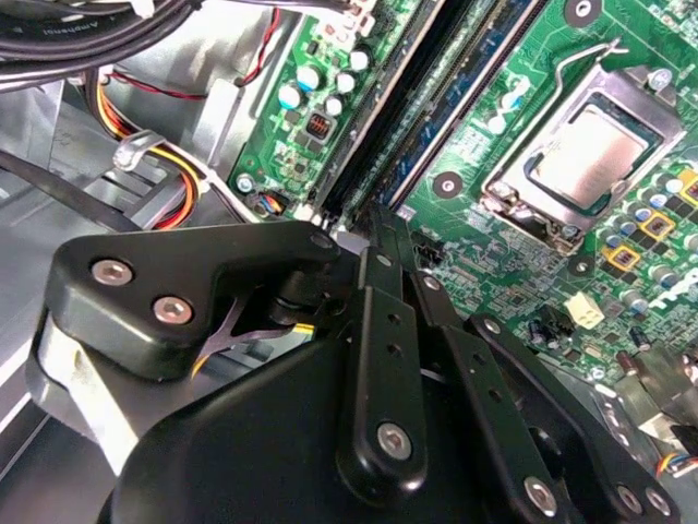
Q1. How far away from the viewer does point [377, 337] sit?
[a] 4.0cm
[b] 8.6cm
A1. [b]

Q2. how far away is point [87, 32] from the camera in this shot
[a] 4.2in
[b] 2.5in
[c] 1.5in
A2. [a]

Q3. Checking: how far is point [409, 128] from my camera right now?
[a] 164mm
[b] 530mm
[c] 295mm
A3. [a]

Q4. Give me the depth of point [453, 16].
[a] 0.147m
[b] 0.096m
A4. [a]

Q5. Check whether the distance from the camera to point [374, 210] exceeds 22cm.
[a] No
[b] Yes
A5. [a]

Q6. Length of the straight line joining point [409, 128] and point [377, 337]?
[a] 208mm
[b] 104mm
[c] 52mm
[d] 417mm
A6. [b]

